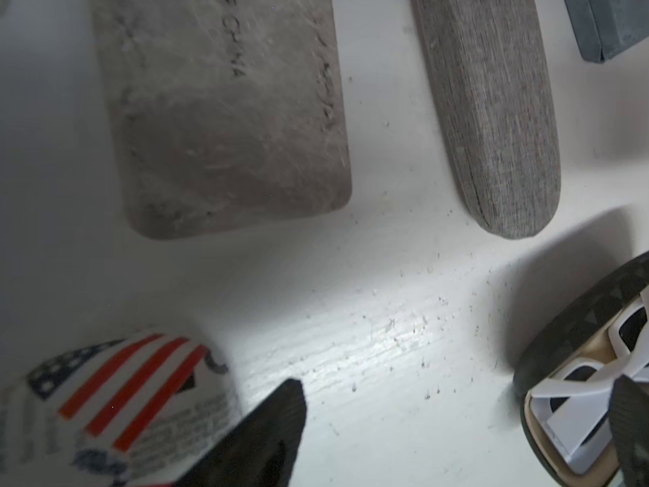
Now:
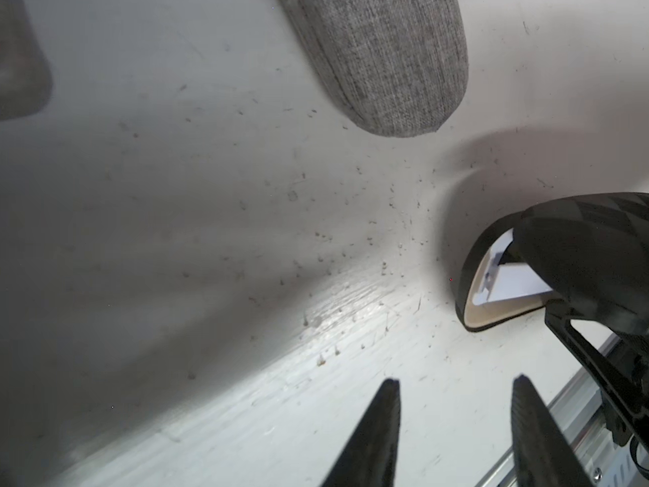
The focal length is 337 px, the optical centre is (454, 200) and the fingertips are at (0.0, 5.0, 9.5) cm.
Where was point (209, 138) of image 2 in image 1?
[391, 226]
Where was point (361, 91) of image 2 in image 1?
[496, 211]
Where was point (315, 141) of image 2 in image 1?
[448, 232]
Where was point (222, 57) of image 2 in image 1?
[408, 174]
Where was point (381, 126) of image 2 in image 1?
[502, 233]
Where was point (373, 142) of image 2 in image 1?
[483, 236]
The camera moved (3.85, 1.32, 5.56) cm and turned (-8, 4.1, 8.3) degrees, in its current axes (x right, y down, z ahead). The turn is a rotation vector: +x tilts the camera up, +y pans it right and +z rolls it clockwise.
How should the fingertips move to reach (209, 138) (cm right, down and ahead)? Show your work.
Same point in image 1: (391, 226)
Lens distortion: small
With the camera's turn undone = (391, 226) rotated by (8, -4.1, -8.3) degrees = (367, 190)
Parallax in x = 367 − 209 = 158 px
Pixels from centre = 367 − 454 = -87 px
Depth = (focal length × move right − pixels from centre × move ahead) ÷ parallax = (337 × 3.85 − (-87) × 5.56) ÷ 158 = (1297.45 − (-483.72)) ÷ 158 = 1781.17 ÷ 158 = 11.3 cm
Right of the camera = (x − centre x) × depth ÷ focal length = (209 − 454) × 11.3 ÷ 337 = -8.2 cm
Down from the camera = (y − centre y) × depth ÷ focal length = (138 − 200) × 11.3 ÷ 337 = -2.1 cm
Offset = (right, down, depth) − fingertips = (-8.2, -2.1, 11.3) − (0.0, 5.0, 9.5) = (-8.2, -7.1, 1.8) cm
Between the fingers? no
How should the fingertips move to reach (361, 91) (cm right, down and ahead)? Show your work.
Same point in image 1: (496, 211)
Lens distortion: small
With the camera's turn undone = (496, 211) rotated by (8, -4.1, -8.3) degrees = (470, 160)
Parallax in x = 470 − 361 = 109 px
Pixels from centre = 470 − 454 = 16 px
Depth = (focal length × move right − pixels from centre × move ahead) ÷ parallax = (337 × 3.85 − 16 × 5.56) ÷ 109 = (1297.45 − 88.96) ÷ 109 = 1208.49 ÷ 109 = 11.1 cm
Right of the camera ≈ -3.1 cm
Down from the camera ≈ -3.4 cm
Offset = (right, down, depth) − fingertips = (-3.1, -3.4, 11.1) − (0.0, 5.0, 9.5) = (-3.1, -8.4, 1.6) cm
Between the fingers? no
